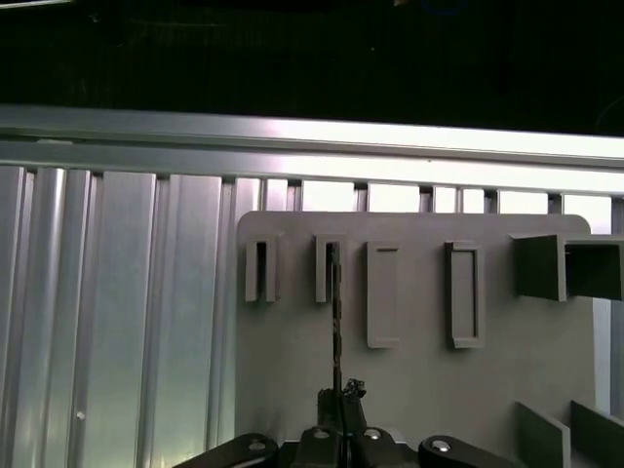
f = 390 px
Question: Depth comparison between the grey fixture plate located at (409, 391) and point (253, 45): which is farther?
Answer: Point (253, 45)

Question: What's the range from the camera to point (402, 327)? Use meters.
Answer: 0.222 m

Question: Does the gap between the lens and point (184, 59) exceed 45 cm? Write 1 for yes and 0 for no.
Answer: 1

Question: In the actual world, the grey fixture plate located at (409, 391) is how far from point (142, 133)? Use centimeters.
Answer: 21.7 cm

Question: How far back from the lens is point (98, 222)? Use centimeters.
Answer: 22.8 cm

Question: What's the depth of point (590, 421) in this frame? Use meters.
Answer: 0.207 m

